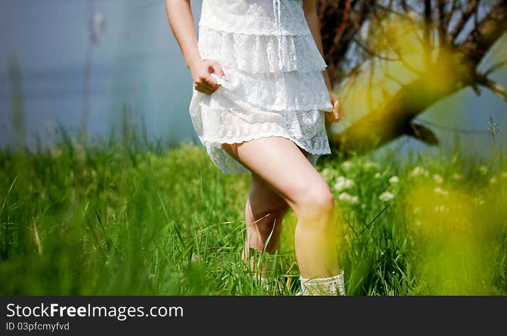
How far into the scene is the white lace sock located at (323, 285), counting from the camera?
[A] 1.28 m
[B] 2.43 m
[B]
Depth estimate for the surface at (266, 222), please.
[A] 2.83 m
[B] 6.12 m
[A]
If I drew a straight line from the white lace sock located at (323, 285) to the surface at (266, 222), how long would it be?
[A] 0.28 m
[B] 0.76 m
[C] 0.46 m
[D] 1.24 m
[C]
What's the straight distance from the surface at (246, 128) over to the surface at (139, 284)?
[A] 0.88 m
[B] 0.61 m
[B]
